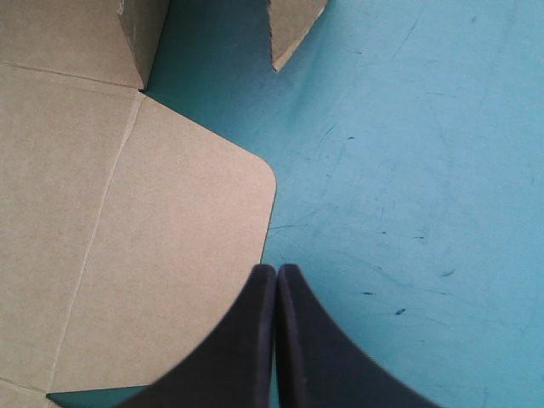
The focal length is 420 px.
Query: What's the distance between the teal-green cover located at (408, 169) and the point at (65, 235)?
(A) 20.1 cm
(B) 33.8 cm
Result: (A)
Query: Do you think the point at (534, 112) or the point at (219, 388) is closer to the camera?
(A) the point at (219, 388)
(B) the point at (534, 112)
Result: (A)
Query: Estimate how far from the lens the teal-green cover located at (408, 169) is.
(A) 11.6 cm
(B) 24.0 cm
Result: (B)
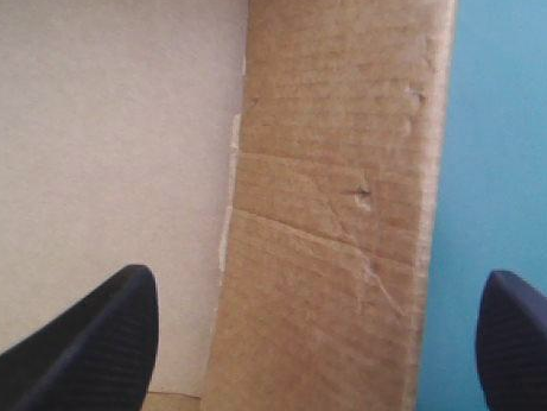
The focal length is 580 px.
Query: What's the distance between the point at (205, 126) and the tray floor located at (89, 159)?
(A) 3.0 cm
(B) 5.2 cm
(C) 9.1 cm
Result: (B)
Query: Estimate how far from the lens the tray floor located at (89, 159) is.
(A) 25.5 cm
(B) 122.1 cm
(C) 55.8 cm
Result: (A)
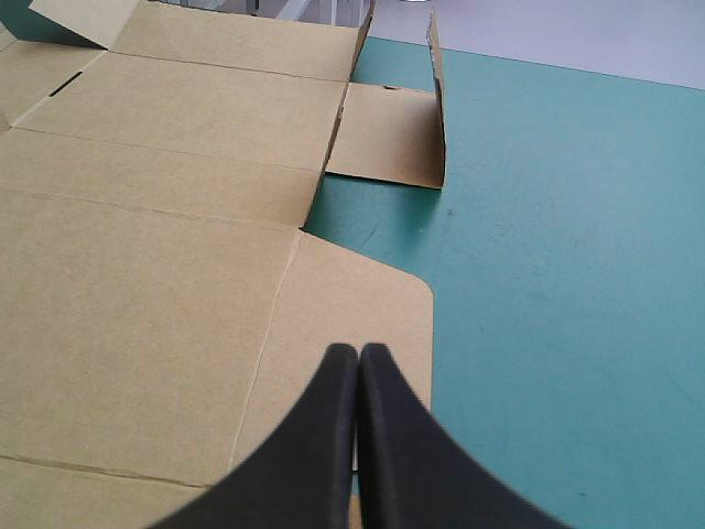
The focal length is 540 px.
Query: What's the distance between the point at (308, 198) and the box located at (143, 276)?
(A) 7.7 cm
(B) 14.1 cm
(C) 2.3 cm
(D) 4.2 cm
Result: (B)
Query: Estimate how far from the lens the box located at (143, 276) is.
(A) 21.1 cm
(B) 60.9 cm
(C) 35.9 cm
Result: (C)
